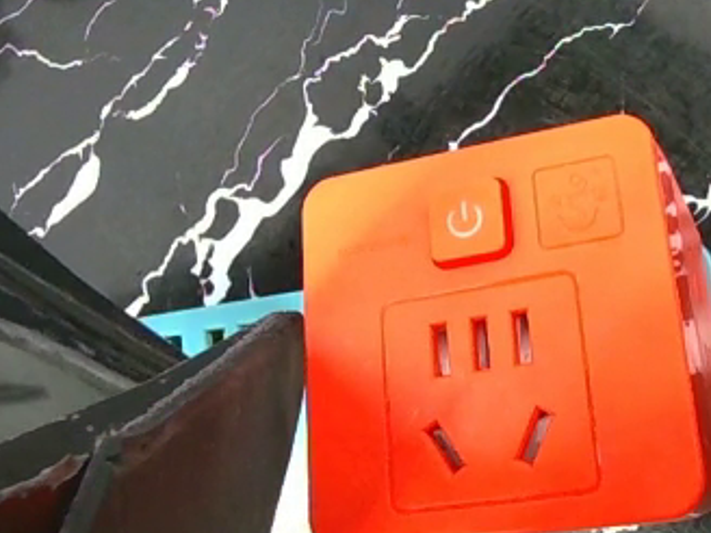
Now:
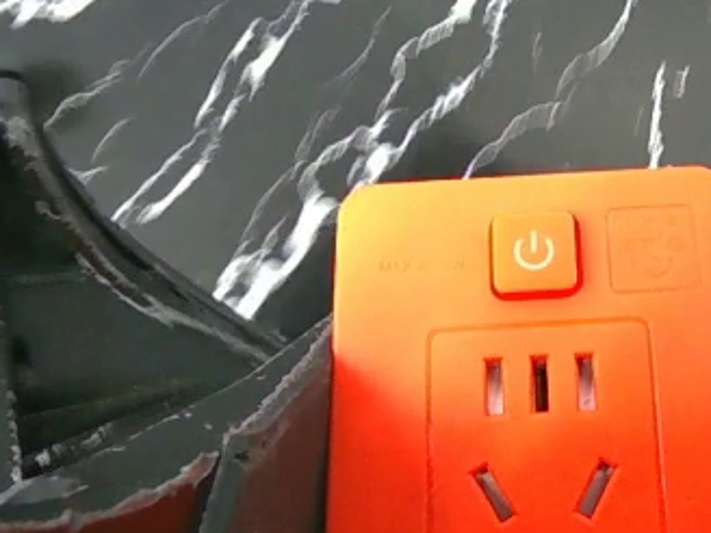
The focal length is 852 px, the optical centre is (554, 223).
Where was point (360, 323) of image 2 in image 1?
moved
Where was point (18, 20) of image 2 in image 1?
out of view
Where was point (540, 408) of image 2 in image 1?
moved
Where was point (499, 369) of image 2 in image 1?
moved
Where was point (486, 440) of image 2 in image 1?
moved
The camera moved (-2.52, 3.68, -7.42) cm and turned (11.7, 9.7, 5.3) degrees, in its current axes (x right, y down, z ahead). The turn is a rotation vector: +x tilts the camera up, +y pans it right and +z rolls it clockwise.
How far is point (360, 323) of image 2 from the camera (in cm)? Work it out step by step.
Same point in image 1: it moved, so can't triangulate
Estimated depth ≈ 12.1 cm
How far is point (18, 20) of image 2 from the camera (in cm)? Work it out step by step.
Same point in image 1: out of view, so can't triangulate
Estimated depth ≈ 34.5 cm
